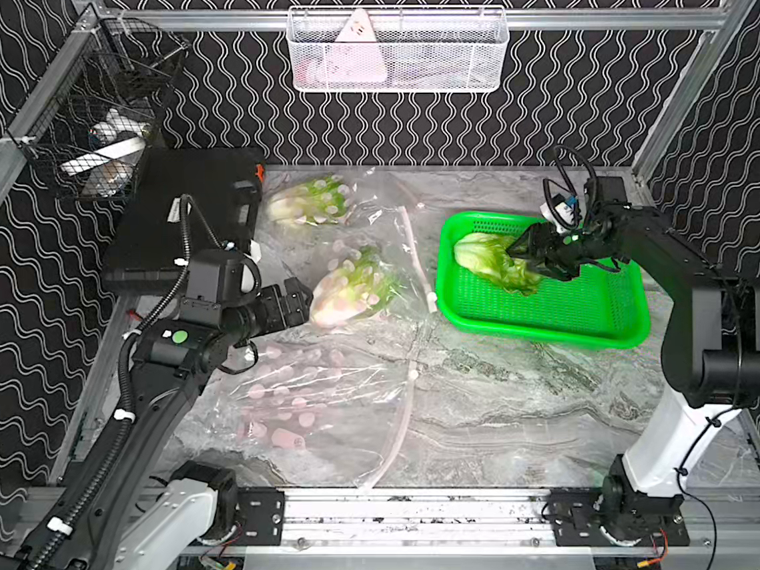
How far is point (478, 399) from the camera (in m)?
0.881
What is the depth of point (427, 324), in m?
0.969
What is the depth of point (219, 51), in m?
1.037
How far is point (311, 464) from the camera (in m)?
0.814
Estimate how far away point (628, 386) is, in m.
0.893
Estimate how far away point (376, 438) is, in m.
0.834
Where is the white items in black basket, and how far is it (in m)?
(111, 159), 0.737 m
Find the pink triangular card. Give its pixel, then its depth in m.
(343, 64), 0.893 m
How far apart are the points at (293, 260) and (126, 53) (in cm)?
54.0
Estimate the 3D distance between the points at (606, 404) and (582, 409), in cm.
4.4
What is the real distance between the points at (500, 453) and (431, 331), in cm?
24.1
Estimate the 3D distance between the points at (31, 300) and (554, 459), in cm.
87.7
